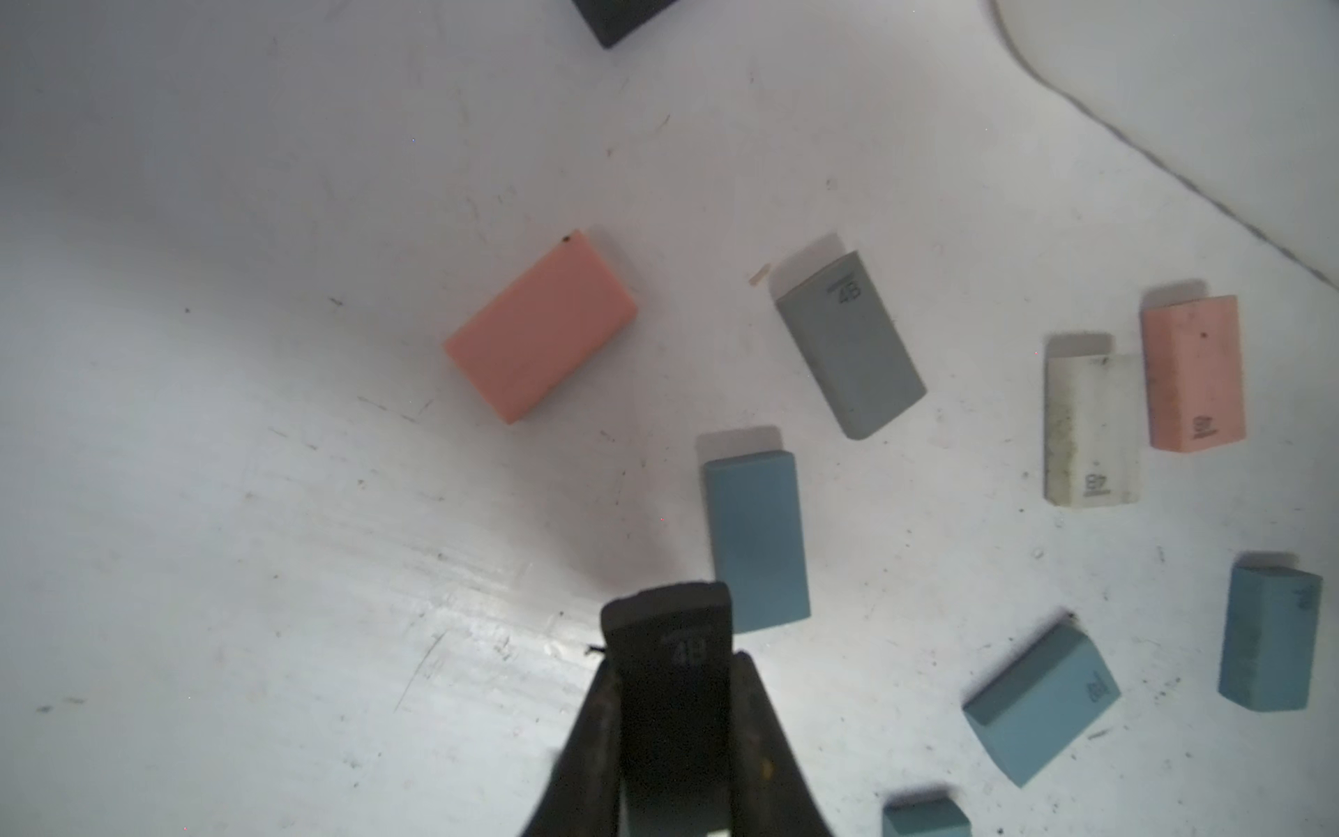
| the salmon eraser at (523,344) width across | 1.0in |
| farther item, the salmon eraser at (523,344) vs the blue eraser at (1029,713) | the blue eraser |
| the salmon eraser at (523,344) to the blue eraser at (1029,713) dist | 7.2in |
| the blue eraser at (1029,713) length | 1.8in |
